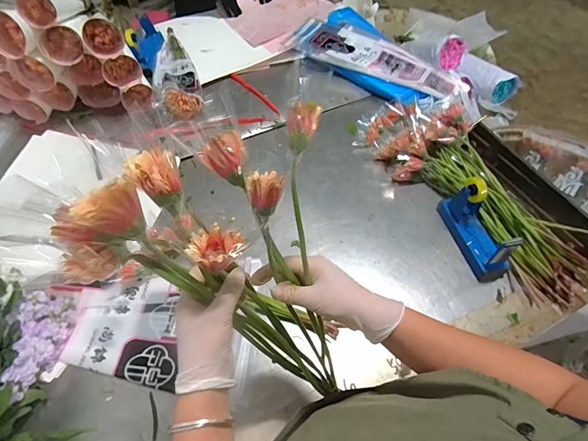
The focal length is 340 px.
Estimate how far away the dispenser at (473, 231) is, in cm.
74.3
